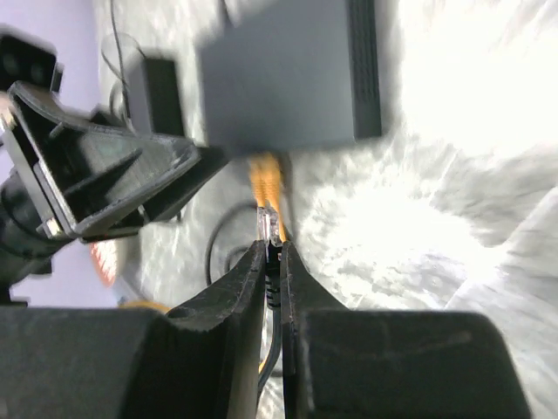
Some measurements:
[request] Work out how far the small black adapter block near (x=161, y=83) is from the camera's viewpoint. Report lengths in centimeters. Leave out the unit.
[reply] 36
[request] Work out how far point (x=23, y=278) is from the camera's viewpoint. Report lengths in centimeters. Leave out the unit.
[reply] 26
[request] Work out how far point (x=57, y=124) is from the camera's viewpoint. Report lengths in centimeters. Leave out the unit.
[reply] 20
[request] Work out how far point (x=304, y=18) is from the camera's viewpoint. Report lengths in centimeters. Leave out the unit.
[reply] 19
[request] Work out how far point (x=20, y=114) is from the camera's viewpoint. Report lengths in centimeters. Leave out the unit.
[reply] 20
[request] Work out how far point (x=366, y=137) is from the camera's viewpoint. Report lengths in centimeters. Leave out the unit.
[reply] 18
